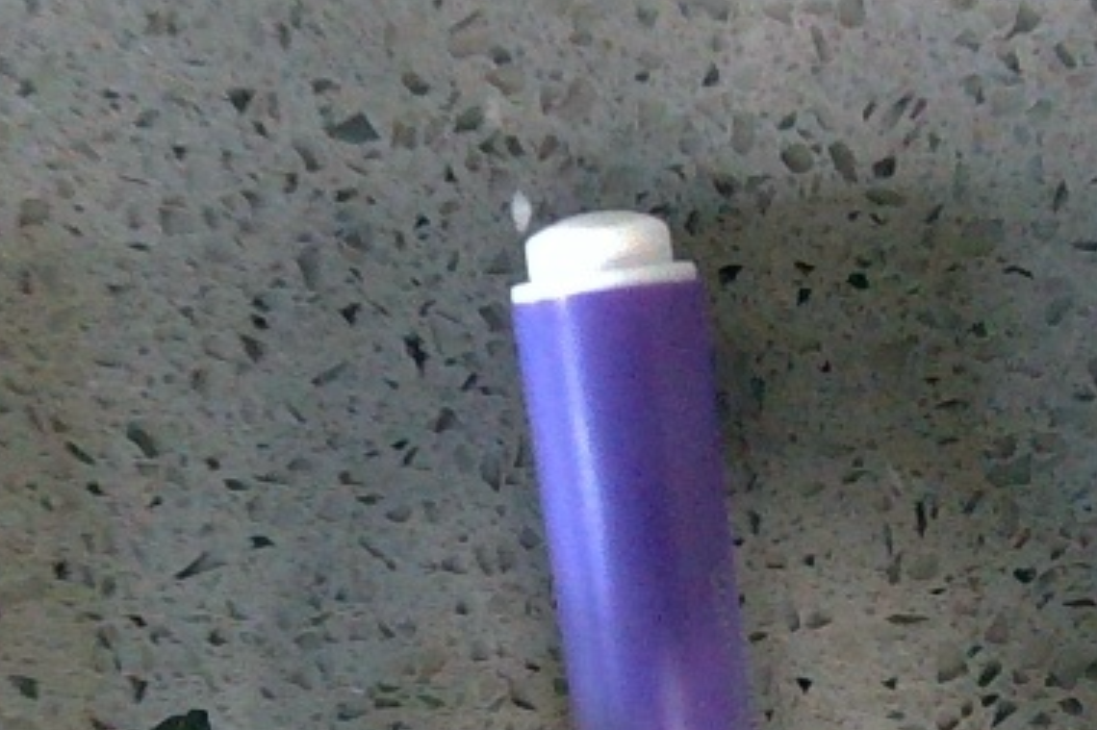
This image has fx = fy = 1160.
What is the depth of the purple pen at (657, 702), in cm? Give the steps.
Physical size ≈ 1.5 cm
Edge pixels: (576, 714), (748, 690)
Size in pixels = √((748 − 576)² + (714 − 690)²) = 174 px
Distance = focal length × physical size / size in pixels = 1160 × 1.5 / 174 = 10.0 cm
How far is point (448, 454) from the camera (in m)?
0.11
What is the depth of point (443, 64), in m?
0.10
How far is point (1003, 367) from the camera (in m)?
0.10
